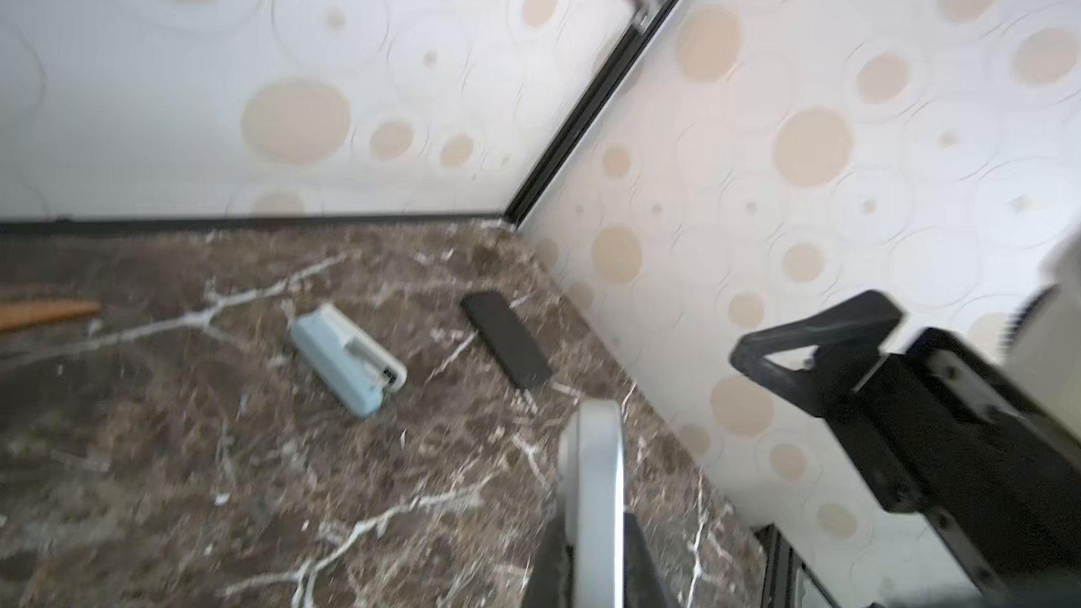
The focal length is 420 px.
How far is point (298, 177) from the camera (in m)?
0.49
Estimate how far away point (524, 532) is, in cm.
42.6
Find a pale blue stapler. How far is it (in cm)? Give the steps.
Location: (353, 364)
Endpoints: (307, 313), (383, 395)
Span in pixels = √((383 − 307)² + (395 − 313)²) = 112 px
Actual span ≈ 10.1 cm
Distance = focal length × actual span / span in pixels = 420 × 10.1 / 112 = 37.9 cm
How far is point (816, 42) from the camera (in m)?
0.59
